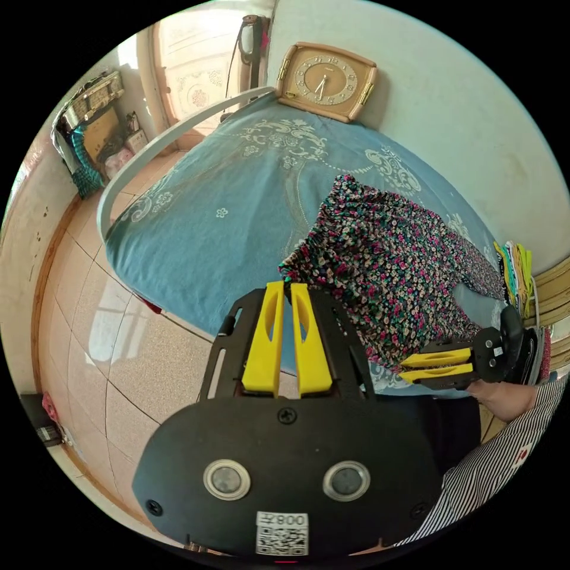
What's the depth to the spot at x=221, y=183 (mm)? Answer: 434 mm
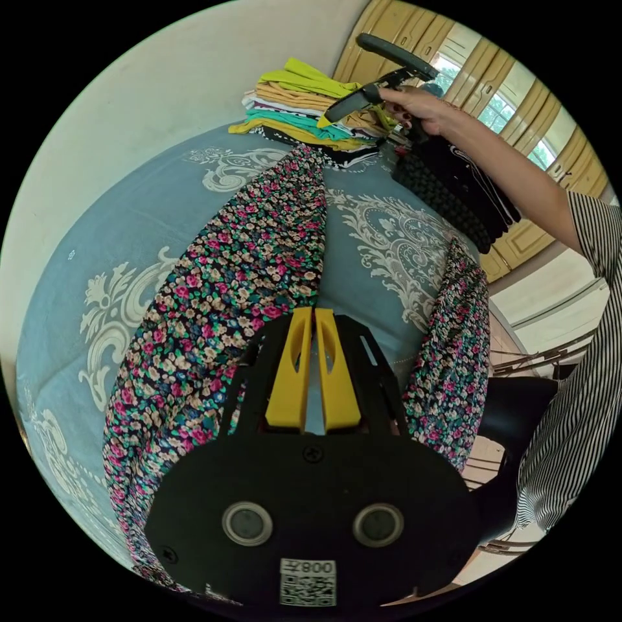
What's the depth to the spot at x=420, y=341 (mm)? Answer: 356 mm
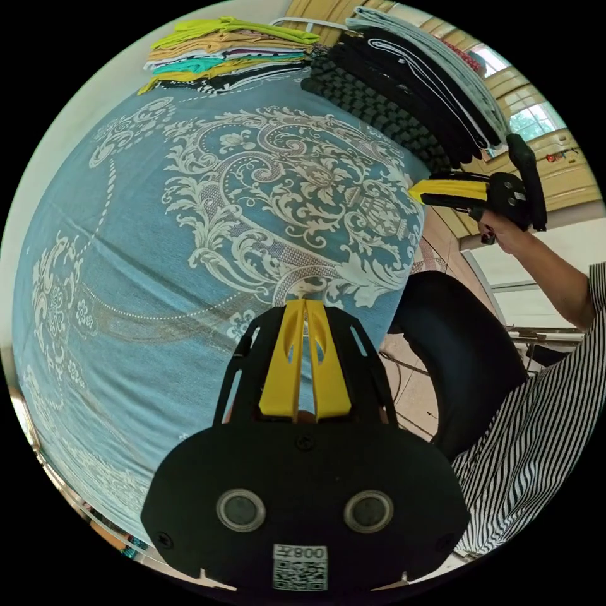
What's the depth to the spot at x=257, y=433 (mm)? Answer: 49 mm
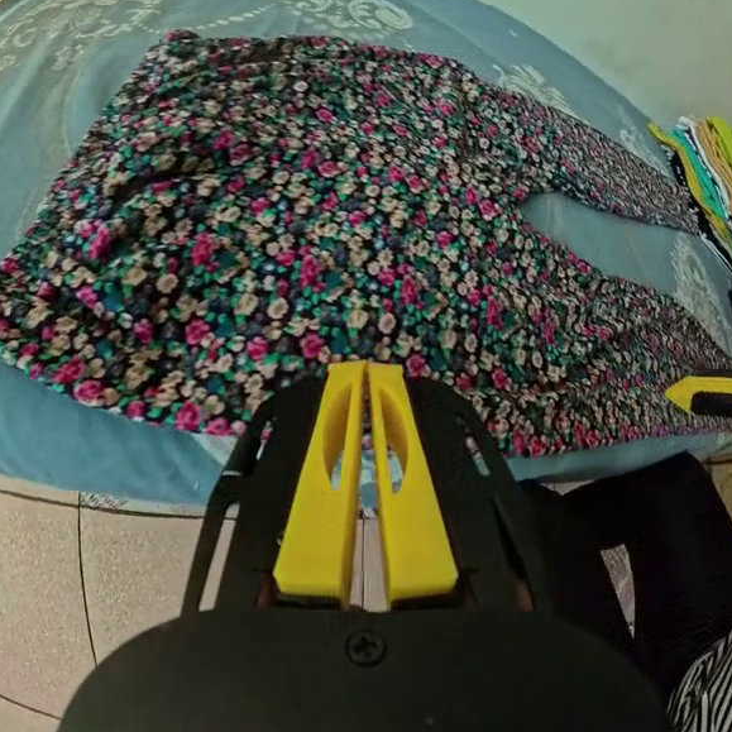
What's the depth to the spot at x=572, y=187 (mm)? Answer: 575 mm
